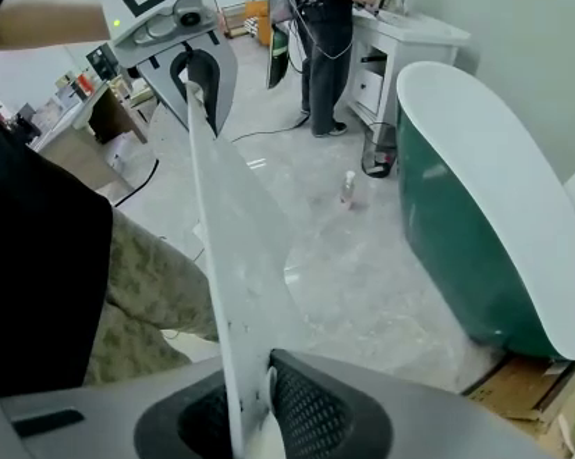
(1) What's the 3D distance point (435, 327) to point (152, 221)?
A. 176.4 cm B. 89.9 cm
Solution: A.
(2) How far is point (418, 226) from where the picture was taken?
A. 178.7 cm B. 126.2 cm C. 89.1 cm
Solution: C.
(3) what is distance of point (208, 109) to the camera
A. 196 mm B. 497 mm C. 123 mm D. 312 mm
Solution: A.
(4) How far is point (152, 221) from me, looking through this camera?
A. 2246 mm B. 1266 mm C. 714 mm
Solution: B.
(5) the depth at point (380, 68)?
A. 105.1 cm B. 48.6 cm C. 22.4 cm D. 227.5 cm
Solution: A.
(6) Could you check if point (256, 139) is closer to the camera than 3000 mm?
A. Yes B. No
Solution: A.
